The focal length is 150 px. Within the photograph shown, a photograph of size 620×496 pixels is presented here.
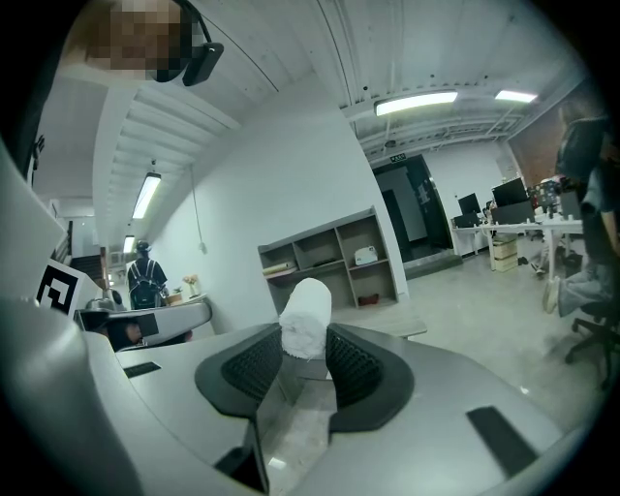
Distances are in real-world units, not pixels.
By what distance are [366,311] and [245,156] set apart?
160.7cm

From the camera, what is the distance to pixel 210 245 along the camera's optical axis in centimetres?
142.8

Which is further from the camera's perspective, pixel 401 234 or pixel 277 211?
pixel 401 234

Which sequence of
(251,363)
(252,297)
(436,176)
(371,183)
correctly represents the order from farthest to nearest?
1. (436,176)
2. (252,297)
3. (371,183)
4. (251,363)

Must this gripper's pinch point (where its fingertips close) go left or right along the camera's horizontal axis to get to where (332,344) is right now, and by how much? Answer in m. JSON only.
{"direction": "right", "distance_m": 0.025}

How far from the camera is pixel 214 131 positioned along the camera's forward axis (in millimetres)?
1247

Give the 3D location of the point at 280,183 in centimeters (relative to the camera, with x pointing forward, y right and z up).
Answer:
(107.1, -21.1, 52.6)

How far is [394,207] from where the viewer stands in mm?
3452

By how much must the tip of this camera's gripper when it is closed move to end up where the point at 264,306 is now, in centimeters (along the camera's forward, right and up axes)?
(109.6, -36.4, -43.5)

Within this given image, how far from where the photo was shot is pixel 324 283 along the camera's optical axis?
3.327ft

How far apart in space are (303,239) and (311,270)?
0.23m

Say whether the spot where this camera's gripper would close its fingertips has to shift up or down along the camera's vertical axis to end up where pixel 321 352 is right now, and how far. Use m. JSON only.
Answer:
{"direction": "down", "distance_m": 0.025}

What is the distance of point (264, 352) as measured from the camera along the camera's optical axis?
81 mm

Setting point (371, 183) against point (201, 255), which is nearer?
point (371, 183)

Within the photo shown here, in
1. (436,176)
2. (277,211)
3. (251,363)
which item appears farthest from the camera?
(436,176)

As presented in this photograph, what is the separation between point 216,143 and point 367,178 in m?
1.76

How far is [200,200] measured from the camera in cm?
147.0

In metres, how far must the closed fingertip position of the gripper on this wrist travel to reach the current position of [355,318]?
0.75

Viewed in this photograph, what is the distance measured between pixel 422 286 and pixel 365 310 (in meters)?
2.23

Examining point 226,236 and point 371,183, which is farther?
point 226,236

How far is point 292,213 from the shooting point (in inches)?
41.41

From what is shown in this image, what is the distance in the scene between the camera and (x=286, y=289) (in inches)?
43.80

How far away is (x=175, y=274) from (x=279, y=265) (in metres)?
2.09

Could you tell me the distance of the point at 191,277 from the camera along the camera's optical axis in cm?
156.3

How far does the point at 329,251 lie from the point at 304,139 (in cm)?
88.7

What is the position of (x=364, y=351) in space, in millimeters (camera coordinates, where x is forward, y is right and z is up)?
(63, 29, -51)

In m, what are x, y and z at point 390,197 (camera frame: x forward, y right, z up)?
(3.458, 2.222, 1.432)
